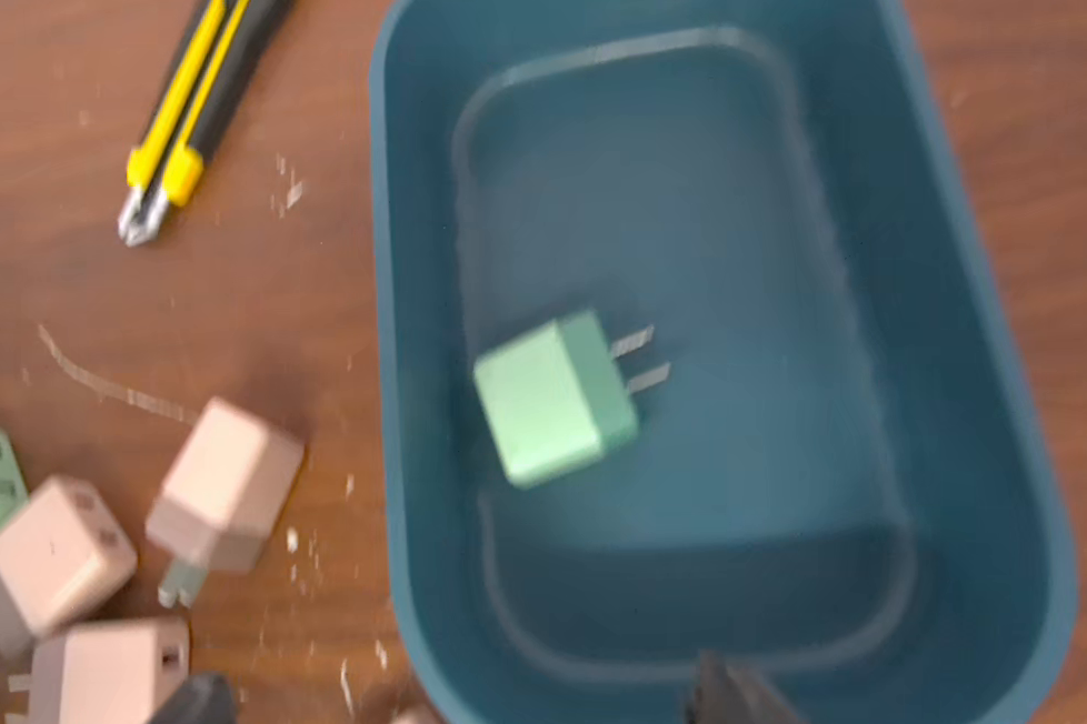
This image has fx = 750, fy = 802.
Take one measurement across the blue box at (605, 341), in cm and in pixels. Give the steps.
True size ≈ 16.5 cm
Opposite edges: (380, 355), (1004, 318)
Apparent size = √((1004 − 380)² + (355 − 318)²) = 625 px
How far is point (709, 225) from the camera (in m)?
0.281
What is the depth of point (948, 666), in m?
0.195
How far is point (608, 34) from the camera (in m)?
0.297
